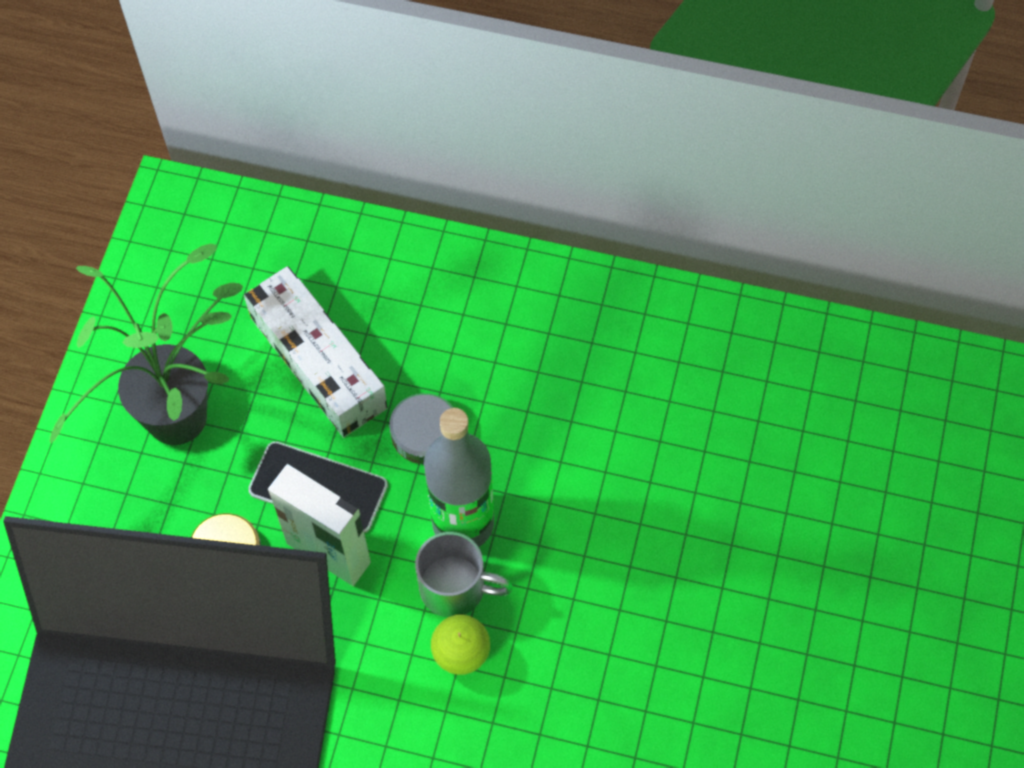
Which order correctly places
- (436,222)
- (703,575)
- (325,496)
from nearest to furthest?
1. (325,496)
2. (703,575)
3. (436,222)

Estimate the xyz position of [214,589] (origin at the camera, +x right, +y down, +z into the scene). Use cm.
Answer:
(-33.5, 23.1, 212.3)

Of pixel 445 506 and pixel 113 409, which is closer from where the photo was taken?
pixel 445 506

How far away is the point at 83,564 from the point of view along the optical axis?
2.118 metres

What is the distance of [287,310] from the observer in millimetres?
2358

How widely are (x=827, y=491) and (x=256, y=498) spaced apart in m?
0.702

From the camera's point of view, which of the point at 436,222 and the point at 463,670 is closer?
the point at 463,670

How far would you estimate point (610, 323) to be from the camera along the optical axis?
95.33 inches

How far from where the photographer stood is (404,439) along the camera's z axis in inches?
91.21

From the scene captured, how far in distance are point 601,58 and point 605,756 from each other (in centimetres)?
81.2

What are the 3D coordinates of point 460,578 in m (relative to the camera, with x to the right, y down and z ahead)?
(-0.062, 0.234, 2.272)

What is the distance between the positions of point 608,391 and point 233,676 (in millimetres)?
583

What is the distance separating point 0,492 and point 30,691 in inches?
43.06

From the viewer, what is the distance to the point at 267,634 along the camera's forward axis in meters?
2.180

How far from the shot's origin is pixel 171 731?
7.175ft

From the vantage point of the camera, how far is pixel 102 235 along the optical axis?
3458mm

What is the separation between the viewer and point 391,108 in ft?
7.946
